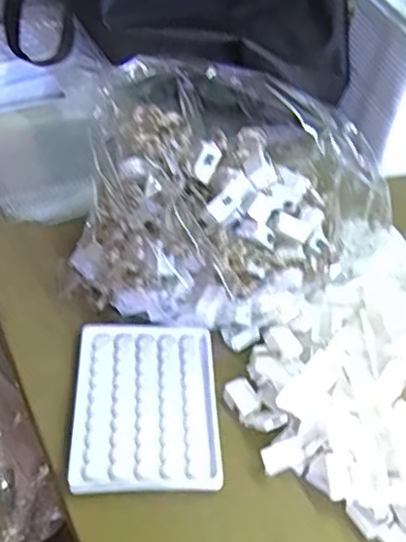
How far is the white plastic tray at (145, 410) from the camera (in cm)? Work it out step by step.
Edge pixels: (145, 325), (145, 492)
Physical span: about 11.4 cm
Apparent span = 492 - 325 = 167 px
Focal length: about 650 px
Depth = focal length * physical span / apparent span = 650 * 11.4 / 167 = 44.4 cm
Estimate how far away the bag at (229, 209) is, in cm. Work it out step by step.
Edge pixels: (88, 216), (392, 216)
Physical span: about 23.2 cm
Apparent span = 392 - 88 = 304 px
Depth = focal length * physical span / apparent span = 650 * 23.2 / 304 = 49.6 cm
